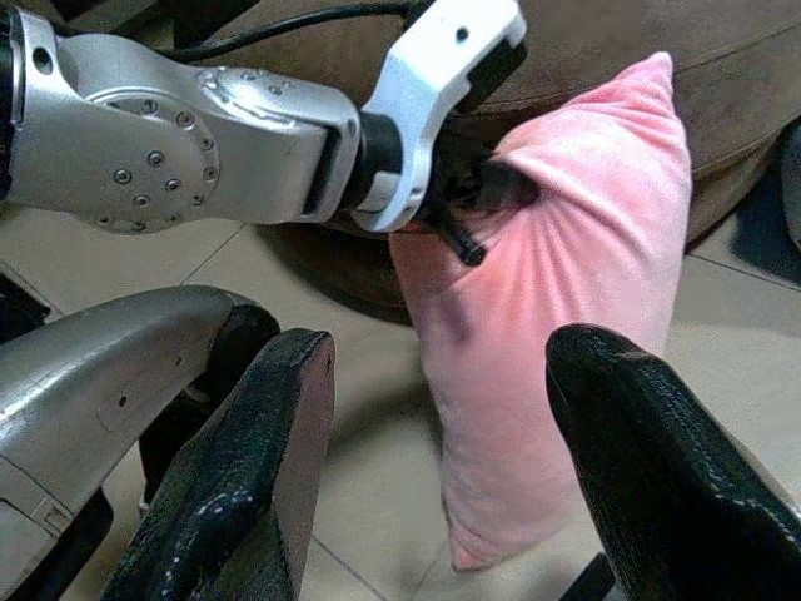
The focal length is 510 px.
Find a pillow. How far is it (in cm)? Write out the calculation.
Pixel: (565, 288)
Opposite edges: (419, 341), (676, 289)
Apparent size = sqrt((676 - 419)^2 + (341 - 289)^2) = 262 px
Real size ≈ 18.8 cm
Distance = focal length * real size / apparent size = 510 * 18.8 / 262 = 36.6 cm
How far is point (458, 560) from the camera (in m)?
0.499
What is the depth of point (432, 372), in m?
0.390
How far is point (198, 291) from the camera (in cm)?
36.7
